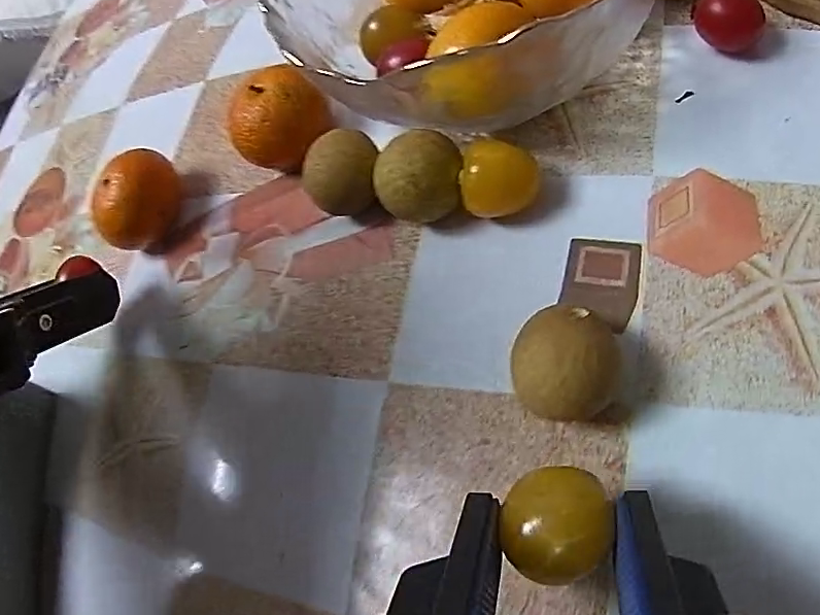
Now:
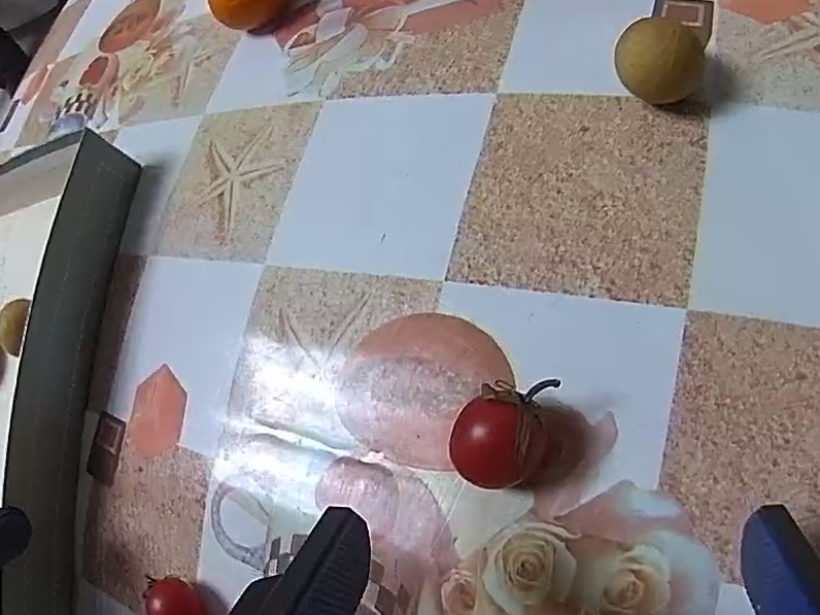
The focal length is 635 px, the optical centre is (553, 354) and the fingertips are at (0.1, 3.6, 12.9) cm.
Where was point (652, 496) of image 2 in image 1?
out of view
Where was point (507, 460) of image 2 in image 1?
out of view
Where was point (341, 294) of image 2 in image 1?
[248, 609]
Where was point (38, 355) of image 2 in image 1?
out of view
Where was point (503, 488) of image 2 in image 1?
out of view
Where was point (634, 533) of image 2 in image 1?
out of view
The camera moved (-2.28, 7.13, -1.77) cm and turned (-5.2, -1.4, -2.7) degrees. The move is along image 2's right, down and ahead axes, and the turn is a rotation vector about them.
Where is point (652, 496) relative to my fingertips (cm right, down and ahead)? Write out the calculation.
Match in image 1: out of view, so can't triangulate
Estimated depth ≈ 14.6 cm
Right of the camera = (x − centre x) × depth ÷ focal length = (652 − 553) × 14.6 ÷ 635 = 2.3 cm
Down from the camera = (y − centre y) × depth ÷ focal length = (496 − 354) × 14.6 ÷ 635 = 3.3 cm
From the fingertips = (right, down, depth) − fingertips = (2.3, 3.3, 14.6) − (0.1, 3.6, 12.9) = (2.2, -0.3, 1.7) cm
Between the fingers? no
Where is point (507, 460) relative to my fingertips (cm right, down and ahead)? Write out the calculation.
Match in image 1: out of view, so can't triangulate
Estimated depth ≈ 13.9 cm
Right of the camera = (x − centre x) × depth ÷ focal length = (507 − 553) × 13.9 ÷ 635 = -1.0 cm
Down from the camera = (y − centre y) × depth ÷ focal length = (460 − 354) × 13.9 ÷ 635 = 2.3 cm
From the fingertips = (right, down, depth) − fingertips = (-1.0, 2.3, 13.9) − (0.1, 3.6, 12.9) = (-1.1, -1.3, 1.0) cm
Between the fingers? maybe
